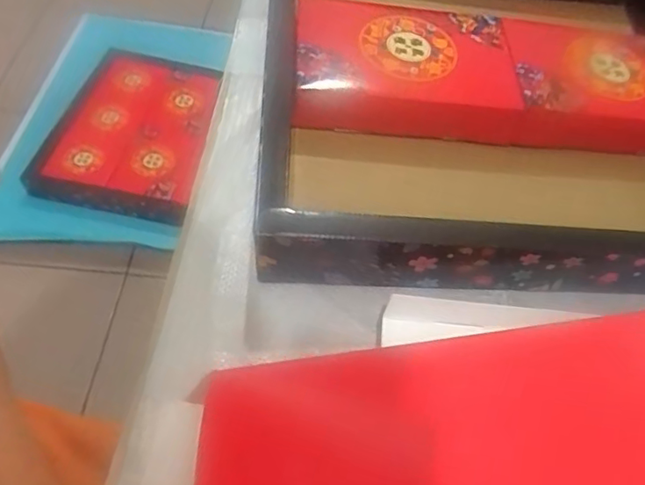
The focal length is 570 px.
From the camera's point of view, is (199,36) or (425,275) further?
(199,36)

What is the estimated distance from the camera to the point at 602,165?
501 millimetres

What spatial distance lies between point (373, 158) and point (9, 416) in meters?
0.319

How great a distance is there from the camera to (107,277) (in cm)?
115.4

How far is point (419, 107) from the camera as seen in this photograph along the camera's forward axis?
1.539 feet

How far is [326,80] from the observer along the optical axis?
468mm

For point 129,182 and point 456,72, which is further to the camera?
point 129,182

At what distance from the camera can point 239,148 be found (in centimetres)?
49.3

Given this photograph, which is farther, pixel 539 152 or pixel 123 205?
pixel 123 205

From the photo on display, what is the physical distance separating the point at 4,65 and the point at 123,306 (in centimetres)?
99.6

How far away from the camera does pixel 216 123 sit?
19.93 inches

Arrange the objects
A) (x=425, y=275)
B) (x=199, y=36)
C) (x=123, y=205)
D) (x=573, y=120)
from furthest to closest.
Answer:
1. (x=199, y=36)
2. (x=123, y=205)
3. (x=573, y=120)
4. (x=425, y=275)

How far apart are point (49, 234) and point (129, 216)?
0.156 meters

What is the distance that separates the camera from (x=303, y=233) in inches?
13.92

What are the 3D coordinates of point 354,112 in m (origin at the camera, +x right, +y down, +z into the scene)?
(0.028, -0.109, 0.481)

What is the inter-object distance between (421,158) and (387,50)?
99 millimetres

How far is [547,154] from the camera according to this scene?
0.498m

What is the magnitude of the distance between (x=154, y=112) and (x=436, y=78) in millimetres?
1042

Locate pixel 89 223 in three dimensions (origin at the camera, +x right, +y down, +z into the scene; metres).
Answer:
(-0.463, -0.037, 1.210)

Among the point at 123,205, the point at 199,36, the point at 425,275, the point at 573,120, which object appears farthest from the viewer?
the point at 199,36

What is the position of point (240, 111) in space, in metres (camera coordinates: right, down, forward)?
(-0.071, -0.116, 0.517)

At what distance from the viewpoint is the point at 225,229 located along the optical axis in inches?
16.93

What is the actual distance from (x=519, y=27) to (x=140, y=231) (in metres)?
0.869
